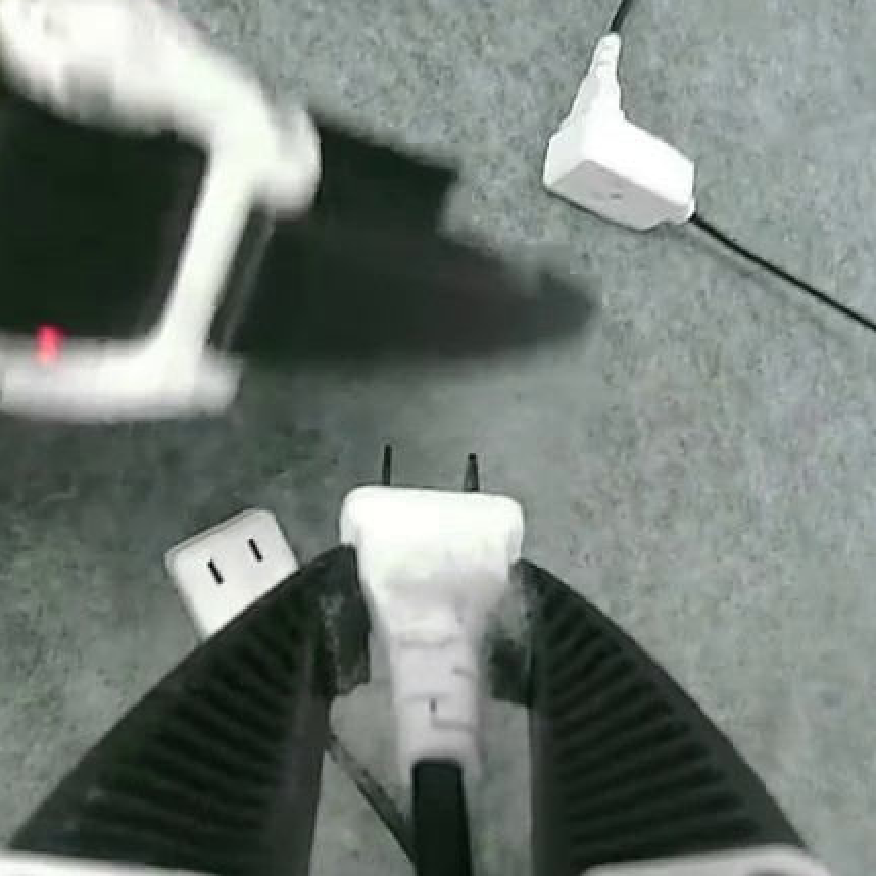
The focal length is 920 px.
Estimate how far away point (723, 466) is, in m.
0.360
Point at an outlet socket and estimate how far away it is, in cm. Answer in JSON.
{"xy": [233, 566], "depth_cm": 27.1}
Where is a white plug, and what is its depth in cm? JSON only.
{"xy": [433, 538], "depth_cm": 12.5}
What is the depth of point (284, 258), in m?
0.112
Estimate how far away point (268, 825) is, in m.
0.085
